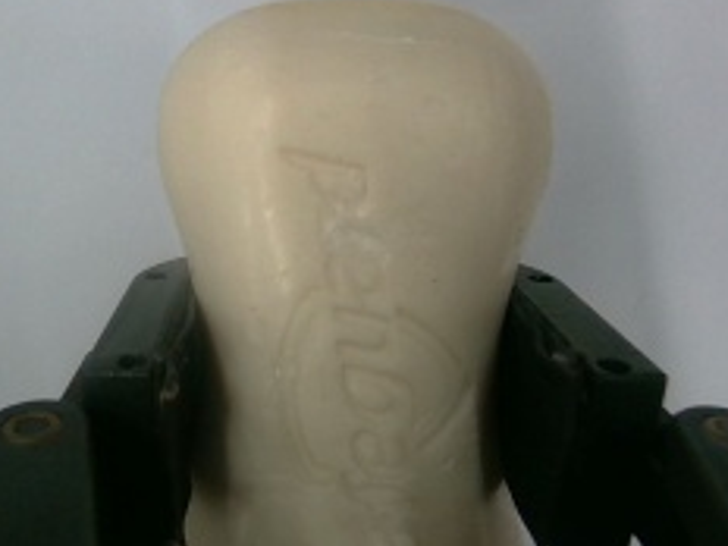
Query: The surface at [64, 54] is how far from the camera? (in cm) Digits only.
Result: 19.8
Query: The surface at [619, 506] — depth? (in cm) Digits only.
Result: 7.6
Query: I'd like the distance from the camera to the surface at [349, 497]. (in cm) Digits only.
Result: 7.0
